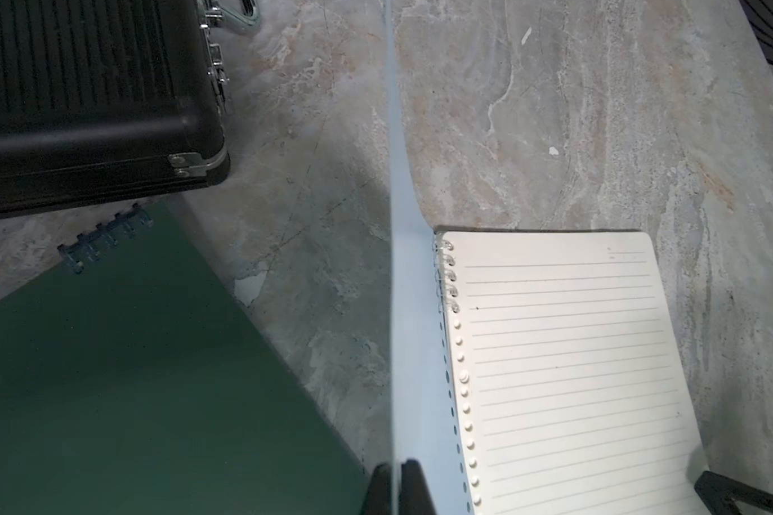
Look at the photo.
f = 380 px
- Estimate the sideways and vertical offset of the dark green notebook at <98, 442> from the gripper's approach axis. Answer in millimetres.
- Left by 144 millimetres, then down by 68 millimetres.
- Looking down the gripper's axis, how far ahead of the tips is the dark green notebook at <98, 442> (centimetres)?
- 6.2 centimetres.
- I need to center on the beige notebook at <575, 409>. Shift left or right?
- Right.
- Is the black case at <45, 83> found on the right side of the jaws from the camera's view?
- No.
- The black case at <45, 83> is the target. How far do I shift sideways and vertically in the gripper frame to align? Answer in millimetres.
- Left by 150 millimetres, then up by 78 millimetres.
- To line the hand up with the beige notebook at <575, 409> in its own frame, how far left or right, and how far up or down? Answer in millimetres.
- Right by 116 millimetres, then down by 107 millimetres.
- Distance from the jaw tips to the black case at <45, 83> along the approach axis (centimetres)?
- 11.3 centimetres.
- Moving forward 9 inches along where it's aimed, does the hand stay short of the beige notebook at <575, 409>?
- No.
